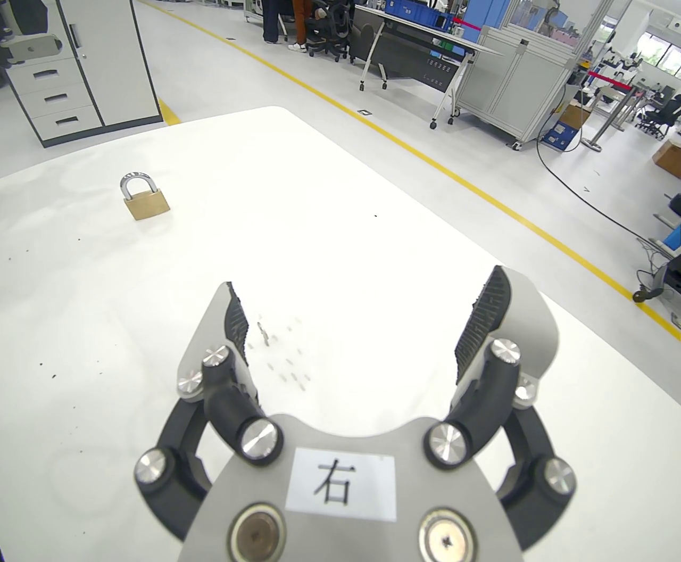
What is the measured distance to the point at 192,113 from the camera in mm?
2054

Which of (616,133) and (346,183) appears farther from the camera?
(616,133)

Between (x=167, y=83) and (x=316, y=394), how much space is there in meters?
3.409

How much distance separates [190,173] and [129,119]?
2.014 meters

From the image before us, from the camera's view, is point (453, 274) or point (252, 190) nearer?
point (453, 274)

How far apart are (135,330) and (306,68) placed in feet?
13.080

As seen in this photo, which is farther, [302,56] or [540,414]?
[302,56]

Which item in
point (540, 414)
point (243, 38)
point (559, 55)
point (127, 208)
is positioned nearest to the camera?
point (540, 414)

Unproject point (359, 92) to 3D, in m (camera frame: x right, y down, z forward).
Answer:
(0.185, -2.072, 2.910)

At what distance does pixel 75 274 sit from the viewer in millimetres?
269

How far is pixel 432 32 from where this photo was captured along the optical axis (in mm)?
2208

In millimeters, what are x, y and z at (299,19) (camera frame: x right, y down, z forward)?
(-676, -3753, 3569)

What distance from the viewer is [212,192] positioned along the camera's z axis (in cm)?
37.6

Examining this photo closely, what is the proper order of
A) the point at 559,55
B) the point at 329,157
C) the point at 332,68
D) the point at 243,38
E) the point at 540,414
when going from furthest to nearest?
the point at 243,38
the point at 332,68
the point at 559,55
the point at 329,157
the point at 540,414

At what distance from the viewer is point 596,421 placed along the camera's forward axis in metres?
0.253

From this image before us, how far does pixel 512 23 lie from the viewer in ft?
7.406

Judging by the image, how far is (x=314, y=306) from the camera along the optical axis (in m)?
0.288

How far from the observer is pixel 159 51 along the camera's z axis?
2923mm

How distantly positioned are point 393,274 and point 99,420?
0.334m

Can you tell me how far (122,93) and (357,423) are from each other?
2381mm

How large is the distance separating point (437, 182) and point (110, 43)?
2309 mm

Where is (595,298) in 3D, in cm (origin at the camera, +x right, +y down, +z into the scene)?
(146.4, 17.1, 139.7)

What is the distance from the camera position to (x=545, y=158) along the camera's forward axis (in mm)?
2586
